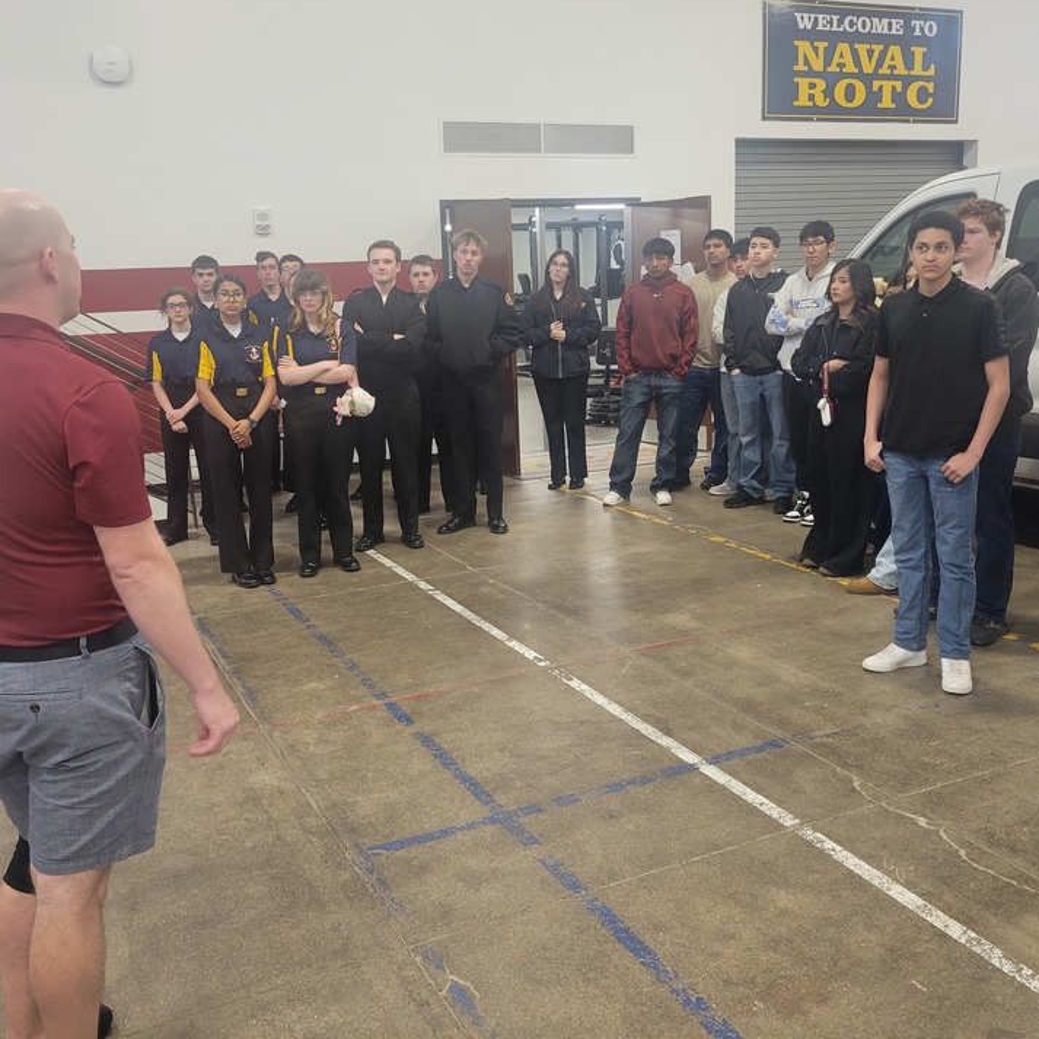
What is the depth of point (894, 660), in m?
4.406
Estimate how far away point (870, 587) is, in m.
5.269
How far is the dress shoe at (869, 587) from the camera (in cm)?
532.2
